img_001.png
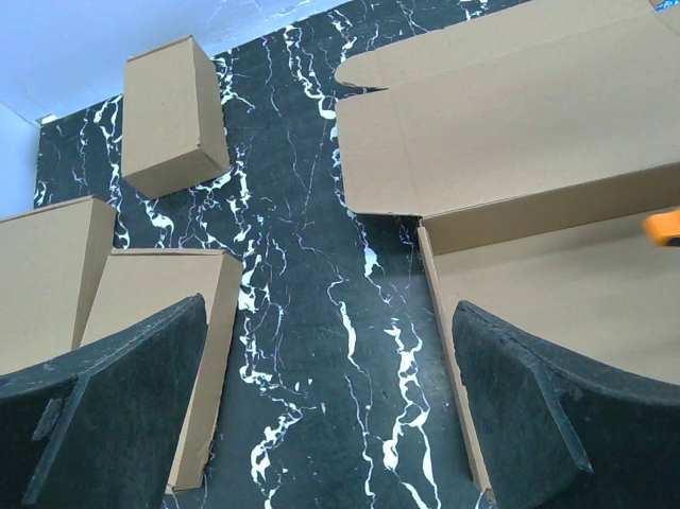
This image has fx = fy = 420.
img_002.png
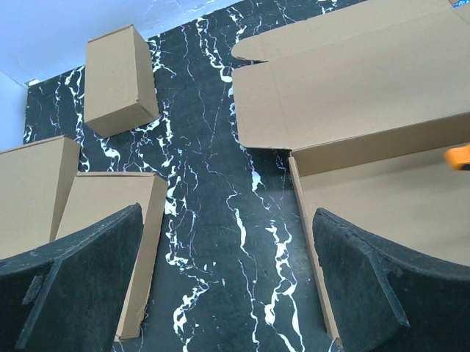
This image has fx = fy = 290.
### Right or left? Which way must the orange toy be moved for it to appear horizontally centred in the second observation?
left

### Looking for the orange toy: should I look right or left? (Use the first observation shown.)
right

